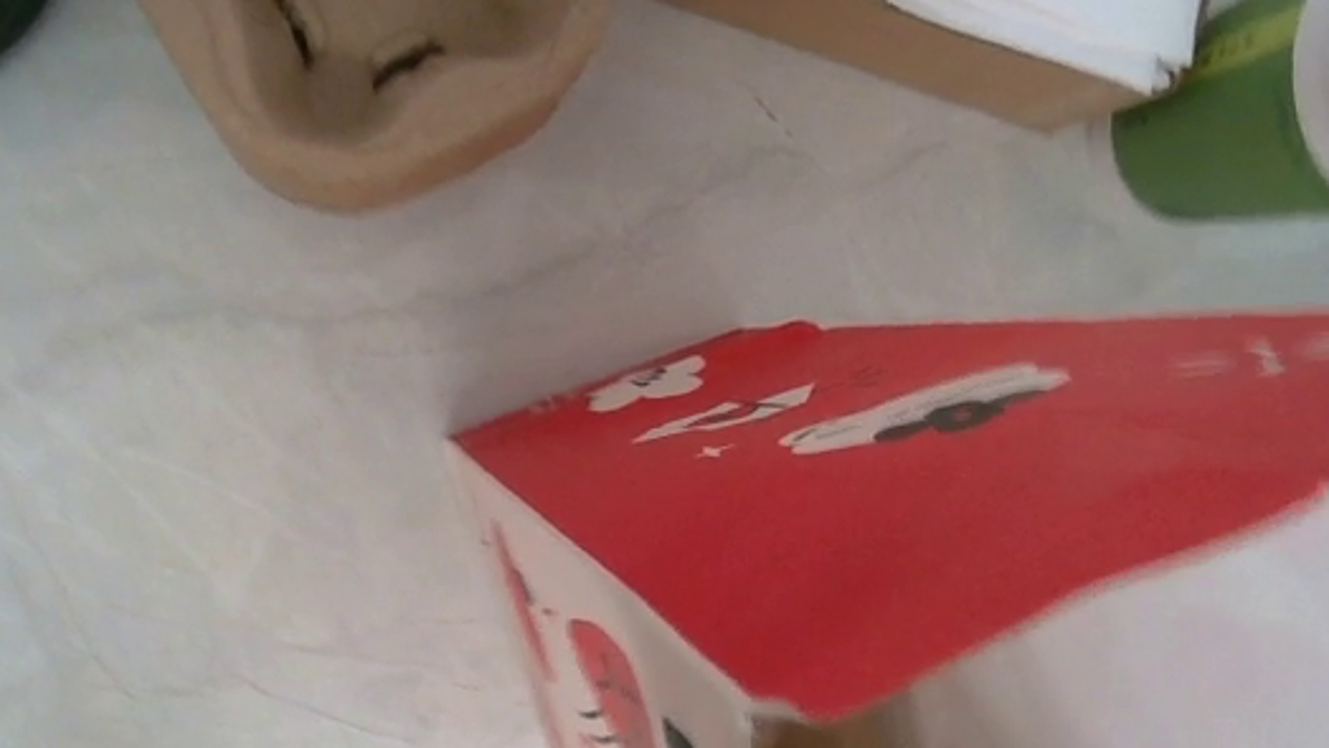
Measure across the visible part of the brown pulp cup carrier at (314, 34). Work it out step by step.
Actual size ≈ 10.1 cm
Edge pixels: (158, 34), (602, 34)
Apparent size = 602 − 158 = 444 px
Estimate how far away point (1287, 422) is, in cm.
9.8
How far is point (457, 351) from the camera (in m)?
0.326
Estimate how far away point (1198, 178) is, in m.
0.328
